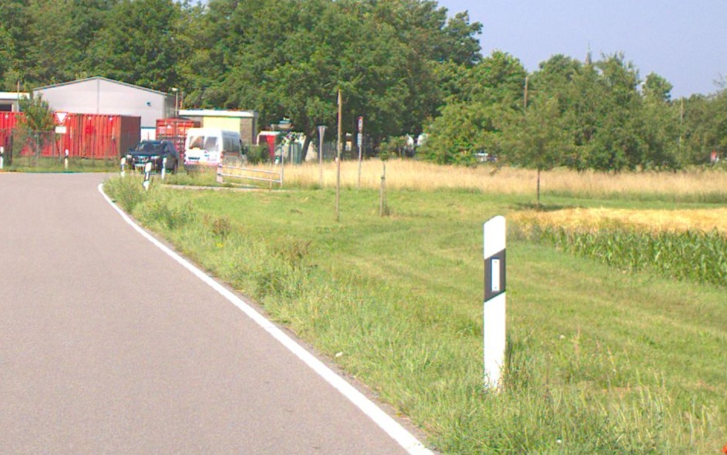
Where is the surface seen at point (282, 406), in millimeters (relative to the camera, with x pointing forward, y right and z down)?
(15769, -483, 1056)

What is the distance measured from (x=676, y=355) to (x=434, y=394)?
14304mm

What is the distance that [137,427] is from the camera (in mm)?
14400

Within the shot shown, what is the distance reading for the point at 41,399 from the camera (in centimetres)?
1600

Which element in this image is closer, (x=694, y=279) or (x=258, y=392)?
(x=258, y=392)

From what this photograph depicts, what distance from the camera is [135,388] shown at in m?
16.8

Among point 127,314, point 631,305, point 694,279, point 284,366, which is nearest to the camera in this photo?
point 284,366

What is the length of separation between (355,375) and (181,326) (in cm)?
460

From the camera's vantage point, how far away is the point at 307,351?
19952 mm

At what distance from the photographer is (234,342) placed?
67.7ft

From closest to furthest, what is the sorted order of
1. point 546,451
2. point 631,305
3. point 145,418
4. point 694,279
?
point 546,451 < point 145,418 < point 631,305 < point 694,279

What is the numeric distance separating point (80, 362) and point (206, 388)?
1.99m

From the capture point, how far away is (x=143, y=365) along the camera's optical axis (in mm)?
18620

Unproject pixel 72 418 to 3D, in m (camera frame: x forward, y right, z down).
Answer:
(14.91, -1.64, 1.07)

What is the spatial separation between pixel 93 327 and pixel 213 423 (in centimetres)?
754

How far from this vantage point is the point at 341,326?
69.6 ft

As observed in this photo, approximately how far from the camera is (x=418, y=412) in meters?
15.4

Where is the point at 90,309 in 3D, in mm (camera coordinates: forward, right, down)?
(24202, -2506, 754)

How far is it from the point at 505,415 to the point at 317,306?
9.16m

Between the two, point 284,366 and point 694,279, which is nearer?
point 284,366

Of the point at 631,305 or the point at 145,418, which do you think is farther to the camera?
the point at 631,305

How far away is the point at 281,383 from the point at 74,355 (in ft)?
8.68

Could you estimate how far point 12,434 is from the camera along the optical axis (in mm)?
13974
